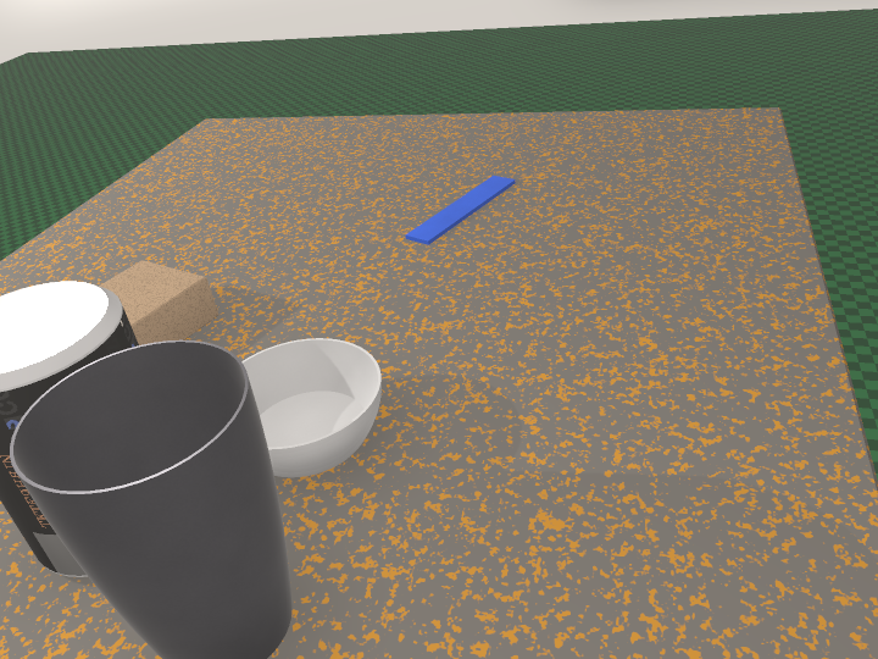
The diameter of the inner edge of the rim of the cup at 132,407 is 7.1 cm.
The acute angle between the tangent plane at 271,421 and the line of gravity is 90°.
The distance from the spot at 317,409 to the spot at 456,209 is 23.9 cm.
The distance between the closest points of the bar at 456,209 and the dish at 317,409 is 16.2 cm.
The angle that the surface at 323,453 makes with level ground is 74°.
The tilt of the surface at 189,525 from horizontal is 87°.
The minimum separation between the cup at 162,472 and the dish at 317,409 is 3.7 cm.
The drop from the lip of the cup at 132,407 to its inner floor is 11.1 cm.
